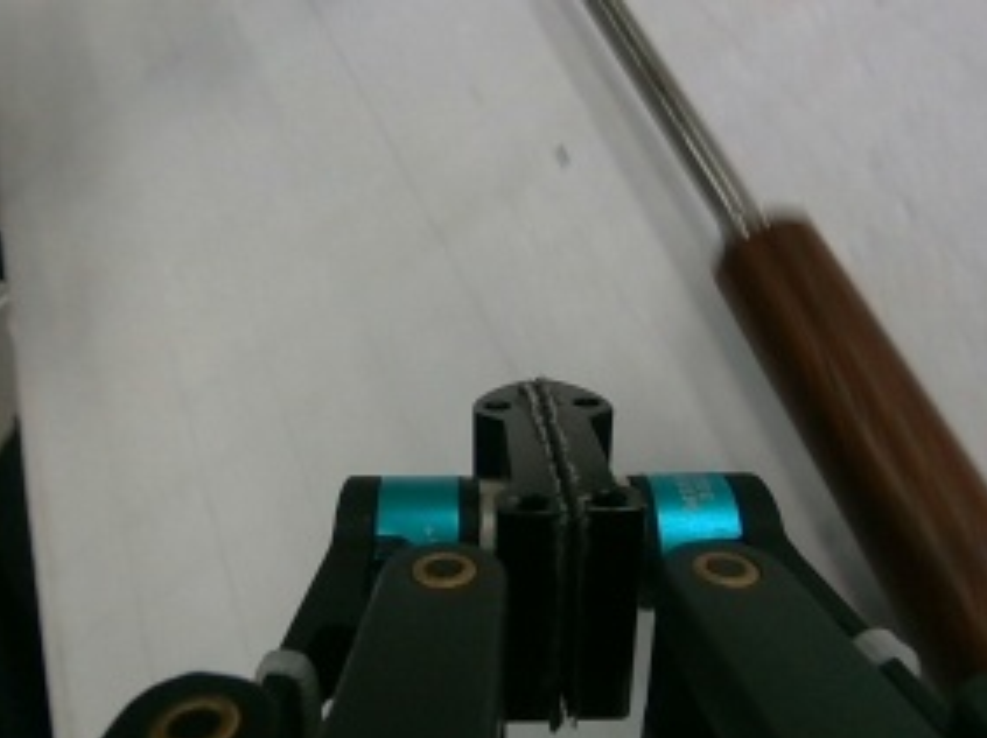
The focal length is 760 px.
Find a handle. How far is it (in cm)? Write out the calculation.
Location: (974, 599)
Opposite edges: (850, 523), (961, 449)
Span in the image = sqrt((961 - 850)**2 + (523 - 449)**2) = 133 px
True span ~ 1.7 cm
Depth = focal length * true span / span in the image = 760 * 1.7 / 133 = 9.7 cm
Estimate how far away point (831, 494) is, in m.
0.117
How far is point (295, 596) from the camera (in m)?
0.151
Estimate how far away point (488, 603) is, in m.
0.063
